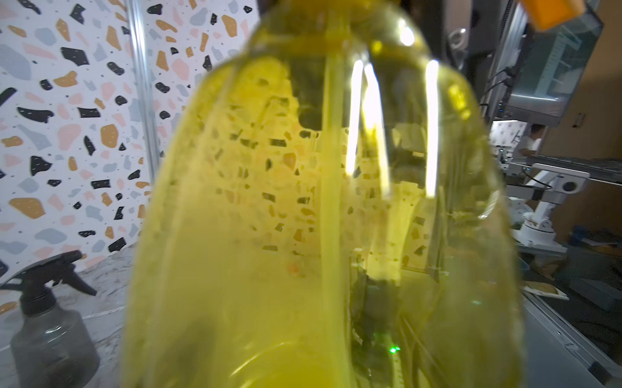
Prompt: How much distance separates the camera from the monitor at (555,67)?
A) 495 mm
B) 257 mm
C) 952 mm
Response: A

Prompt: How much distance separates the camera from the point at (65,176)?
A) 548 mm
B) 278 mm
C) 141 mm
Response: A

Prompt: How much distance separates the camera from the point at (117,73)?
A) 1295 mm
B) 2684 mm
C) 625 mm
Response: C

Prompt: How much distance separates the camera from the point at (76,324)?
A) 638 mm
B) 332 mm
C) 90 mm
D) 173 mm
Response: B

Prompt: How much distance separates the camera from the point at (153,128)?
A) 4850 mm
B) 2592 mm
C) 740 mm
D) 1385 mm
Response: C

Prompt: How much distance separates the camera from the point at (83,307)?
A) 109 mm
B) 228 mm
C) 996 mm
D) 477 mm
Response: D

